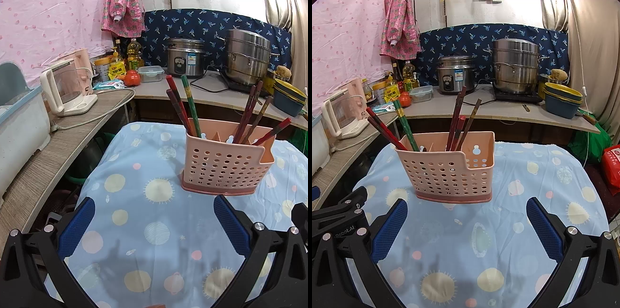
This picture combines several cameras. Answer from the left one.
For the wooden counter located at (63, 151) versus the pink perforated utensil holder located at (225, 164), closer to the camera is the pink perforated utensil holder.
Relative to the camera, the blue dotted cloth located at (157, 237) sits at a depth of 242 mm.
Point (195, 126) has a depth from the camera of 251 mm.
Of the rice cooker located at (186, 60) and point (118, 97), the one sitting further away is the rice cooker located at (186, 60).
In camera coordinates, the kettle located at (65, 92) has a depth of 538 mm.
